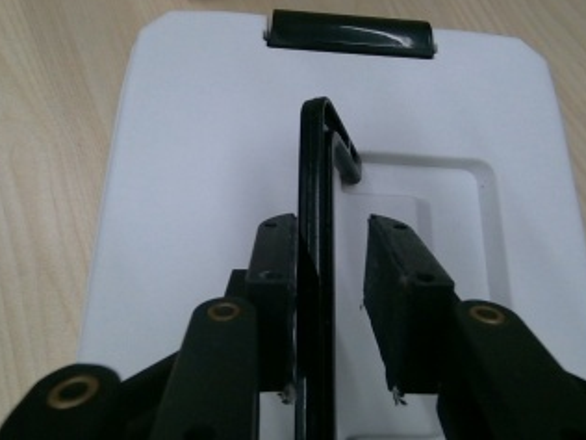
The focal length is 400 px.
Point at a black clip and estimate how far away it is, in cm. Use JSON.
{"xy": [353, 32], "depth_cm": 16.0}
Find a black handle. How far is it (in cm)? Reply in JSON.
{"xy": [319, 264], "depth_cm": 8.4}
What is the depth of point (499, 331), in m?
0.063
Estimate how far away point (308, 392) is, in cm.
7.9
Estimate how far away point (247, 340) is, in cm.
6.2
